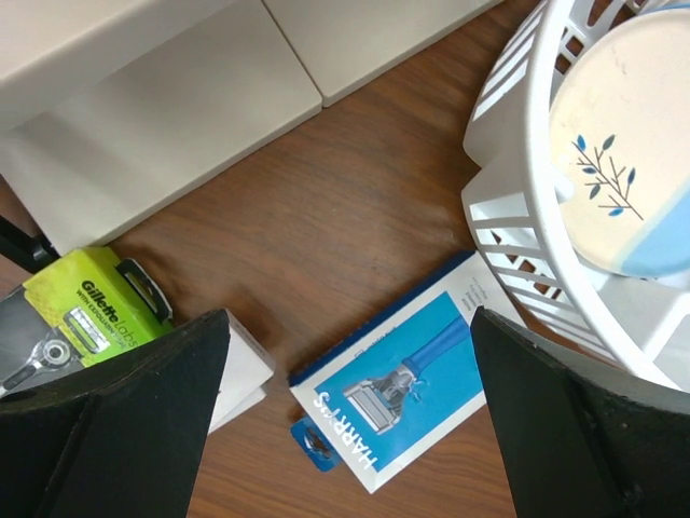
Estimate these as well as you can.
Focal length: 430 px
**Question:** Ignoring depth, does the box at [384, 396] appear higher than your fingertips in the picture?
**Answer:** No.

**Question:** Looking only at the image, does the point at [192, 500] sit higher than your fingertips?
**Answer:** No.

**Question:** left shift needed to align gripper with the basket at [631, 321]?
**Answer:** No.

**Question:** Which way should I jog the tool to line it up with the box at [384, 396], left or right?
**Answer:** right

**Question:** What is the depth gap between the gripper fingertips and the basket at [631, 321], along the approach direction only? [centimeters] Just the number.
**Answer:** 9.2

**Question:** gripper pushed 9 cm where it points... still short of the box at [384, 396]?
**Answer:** No.

